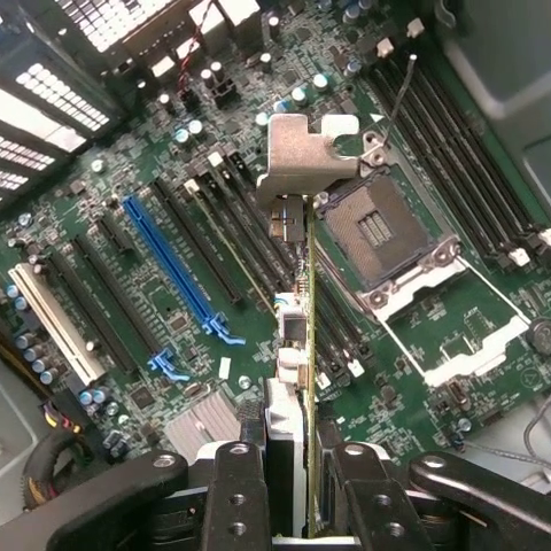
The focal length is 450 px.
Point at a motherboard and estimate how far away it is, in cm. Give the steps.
Position in the image: (142, 272)
Opposite edges: (86, 409), (499, 143)
Apparent span = sqrt((499 - 86)**2 + (409 - 143)**2) = 491 px
True span ~ 30.5 cm
Depth = focal length * true span / apparent span = 450 * 30.5 / 491 = 28.0 cm
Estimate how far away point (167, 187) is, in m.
0.278
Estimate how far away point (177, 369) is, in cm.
28.8
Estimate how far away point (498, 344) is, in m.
0.230
